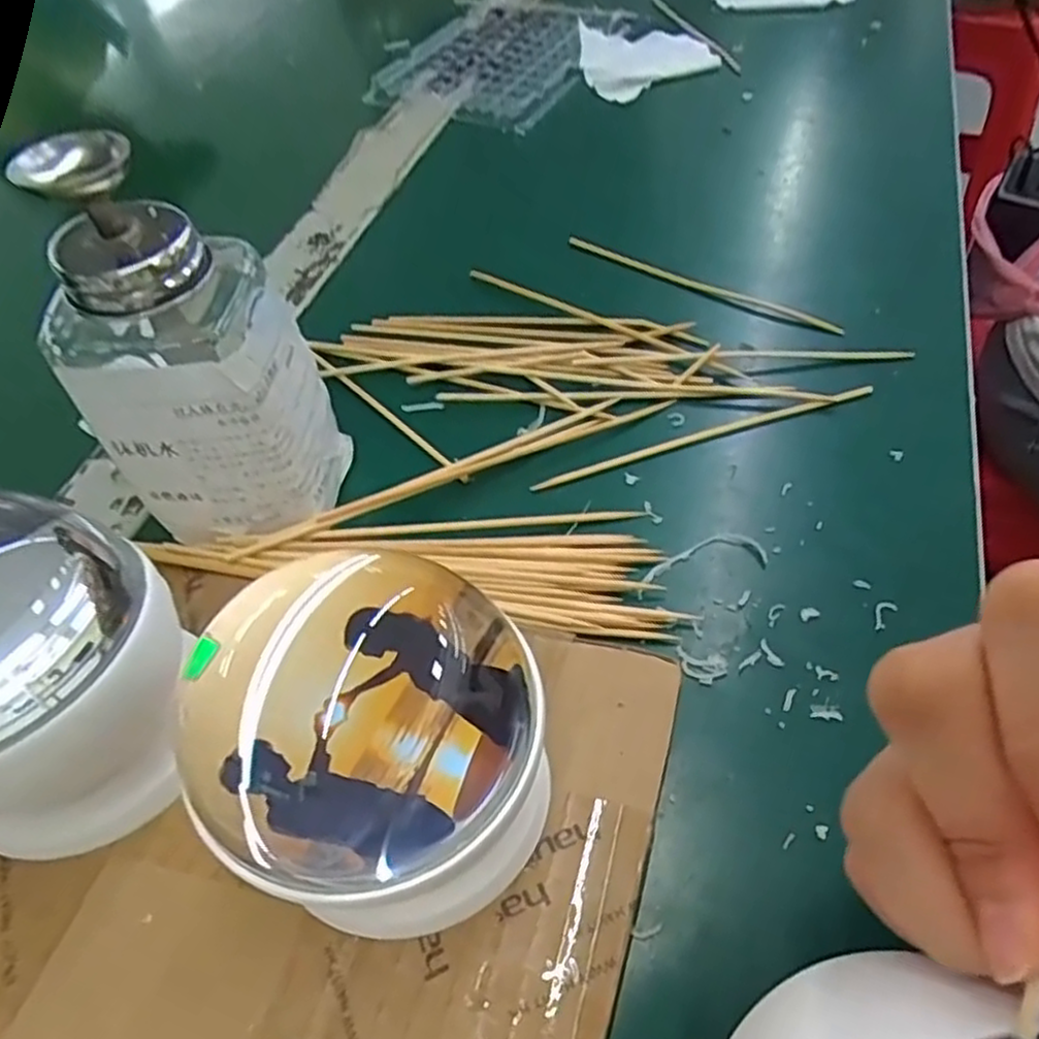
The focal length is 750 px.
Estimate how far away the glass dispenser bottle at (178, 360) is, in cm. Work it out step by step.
Edge pixels: (46, 138), (281, 529)
True size ≈ 14.0 cm
Apparent size = sqrt((281 - 46)^2 + (529 - 138)^2) = 456 px
Depth = focal length * true size / apparent size = 750 * 14.0 / 456 = 23.0 cm
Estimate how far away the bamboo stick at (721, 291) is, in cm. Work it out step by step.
Edge pixels: (569, 244), (842, 333)
True size ≈ 13.4 cm
Apparent size = sqrt((842 - 569)^2 + (333 - 244)^2) = 287 px
Depth = focal length * true size / apparent size = 750 * 13.4 / 287 = 35.0 cm
